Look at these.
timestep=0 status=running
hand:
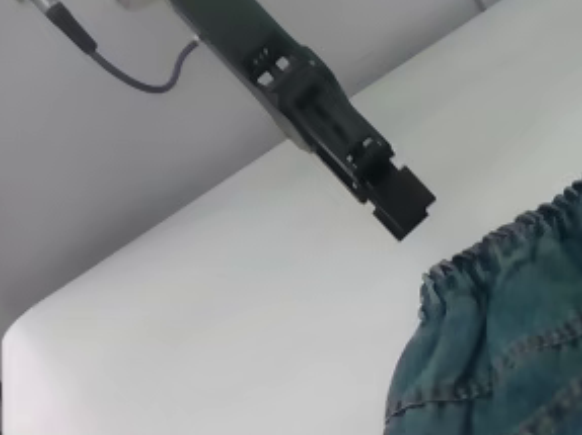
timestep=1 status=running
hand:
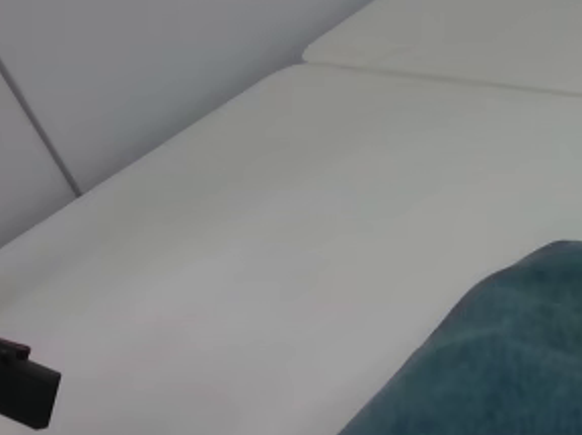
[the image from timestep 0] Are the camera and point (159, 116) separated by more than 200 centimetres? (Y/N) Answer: N.
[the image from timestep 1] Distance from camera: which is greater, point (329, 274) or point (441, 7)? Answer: Point (441, 7).
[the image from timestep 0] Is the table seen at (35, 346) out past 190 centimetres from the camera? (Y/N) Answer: N.
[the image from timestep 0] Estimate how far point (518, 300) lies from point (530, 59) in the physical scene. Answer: 26.7 centimetres.
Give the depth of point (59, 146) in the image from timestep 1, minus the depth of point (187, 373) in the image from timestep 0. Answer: 24.1 centimetres.
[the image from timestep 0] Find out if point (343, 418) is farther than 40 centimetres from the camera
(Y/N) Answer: Y.
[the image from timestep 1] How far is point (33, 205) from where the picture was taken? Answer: 87.5 centimetres.
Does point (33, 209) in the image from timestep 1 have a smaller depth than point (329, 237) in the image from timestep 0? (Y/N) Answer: N.
